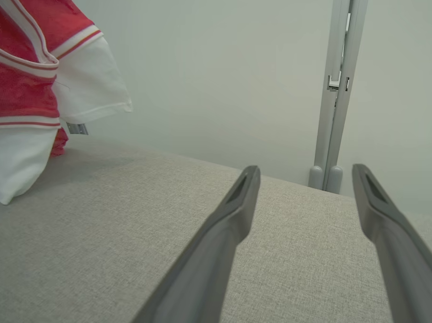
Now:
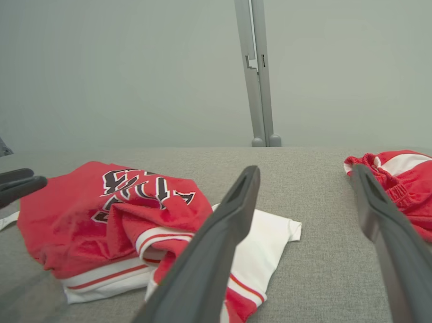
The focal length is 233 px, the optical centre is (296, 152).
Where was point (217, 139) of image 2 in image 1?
[273, 158]
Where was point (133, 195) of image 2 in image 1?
hidden
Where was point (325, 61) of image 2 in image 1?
[423, 97]
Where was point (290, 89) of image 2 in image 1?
[370, 122]
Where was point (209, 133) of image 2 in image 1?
[267, 149]
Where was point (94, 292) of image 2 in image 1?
out of view
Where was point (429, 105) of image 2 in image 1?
out of view
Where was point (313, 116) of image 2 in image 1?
[389, 157]
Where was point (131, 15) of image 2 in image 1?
[217, 13]
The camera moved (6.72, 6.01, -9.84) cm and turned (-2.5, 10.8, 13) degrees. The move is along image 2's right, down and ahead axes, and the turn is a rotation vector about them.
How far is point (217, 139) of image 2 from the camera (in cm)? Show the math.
In image 1: (273, 158)
Lens distortion: small
Without the rotation = (273, 158) rotated by (2.5, -10.8, -13) degrees = (229, 158)
Disparity in y = 158 − 139 = 19 px
Pixels from centre = 158 − 152 = 6 px
Depth = (focal length × move down − pixels from centre × move ahead) / disparity = (233 × 6.01 − 6 × (-9.84)) / 19 = (1400.33 − (-59.04)) / 19 = 1459.37 / 19 = 76.8 cm
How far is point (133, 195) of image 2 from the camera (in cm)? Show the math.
In image 1: hidden, so can't triangulate
Depth ≈ 20.8 cm
